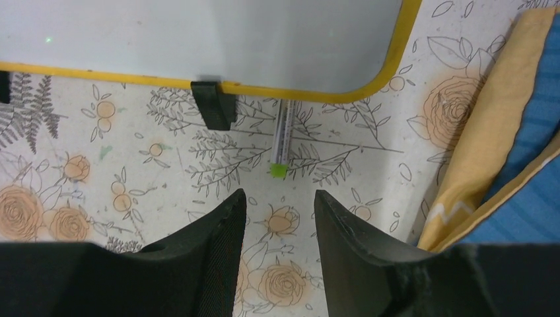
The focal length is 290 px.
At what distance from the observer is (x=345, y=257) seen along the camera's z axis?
0.076m

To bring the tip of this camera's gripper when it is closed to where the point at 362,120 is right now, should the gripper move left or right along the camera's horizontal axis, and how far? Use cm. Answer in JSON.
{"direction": "right", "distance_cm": 4.6}

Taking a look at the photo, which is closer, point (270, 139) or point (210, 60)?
point (210, 60)

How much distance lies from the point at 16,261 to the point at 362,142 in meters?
0.151

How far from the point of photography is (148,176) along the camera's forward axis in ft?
0.588

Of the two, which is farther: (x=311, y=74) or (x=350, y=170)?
(x=350, y=170)

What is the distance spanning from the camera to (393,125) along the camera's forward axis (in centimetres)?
15.9

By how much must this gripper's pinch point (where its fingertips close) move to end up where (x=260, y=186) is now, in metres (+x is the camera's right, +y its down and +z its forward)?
(-0.012, -0.004, 0.021)

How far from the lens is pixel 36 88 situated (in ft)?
0.612

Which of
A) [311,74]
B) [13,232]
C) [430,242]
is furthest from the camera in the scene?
[13,232]

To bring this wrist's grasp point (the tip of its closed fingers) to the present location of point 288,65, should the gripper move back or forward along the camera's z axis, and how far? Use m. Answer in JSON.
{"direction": "back", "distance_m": 0.028}

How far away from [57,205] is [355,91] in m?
0.203

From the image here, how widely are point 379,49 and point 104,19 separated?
11.4 cm

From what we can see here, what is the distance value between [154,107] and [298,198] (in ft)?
0.344

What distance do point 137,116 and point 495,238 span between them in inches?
8.14

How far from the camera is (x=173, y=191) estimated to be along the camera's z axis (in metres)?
0.178

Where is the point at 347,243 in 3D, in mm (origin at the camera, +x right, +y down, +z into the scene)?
(18, 22, 78)

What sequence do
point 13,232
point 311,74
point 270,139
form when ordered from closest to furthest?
point 311,74
point 270,139
point 13,232

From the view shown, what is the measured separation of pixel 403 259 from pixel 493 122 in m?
0.116

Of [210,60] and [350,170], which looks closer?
[210,60]

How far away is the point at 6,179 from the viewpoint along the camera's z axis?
19.3cm

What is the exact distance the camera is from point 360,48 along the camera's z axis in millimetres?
108

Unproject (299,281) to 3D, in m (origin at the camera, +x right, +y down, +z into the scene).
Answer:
(0.010, 0.071, 0.170)

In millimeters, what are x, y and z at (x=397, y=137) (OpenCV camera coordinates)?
(64, -13, 159)

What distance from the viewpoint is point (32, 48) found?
14.3 cm

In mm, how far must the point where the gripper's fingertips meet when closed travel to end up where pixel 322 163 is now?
33

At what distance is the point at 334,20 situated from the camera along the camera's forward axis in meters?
0.101
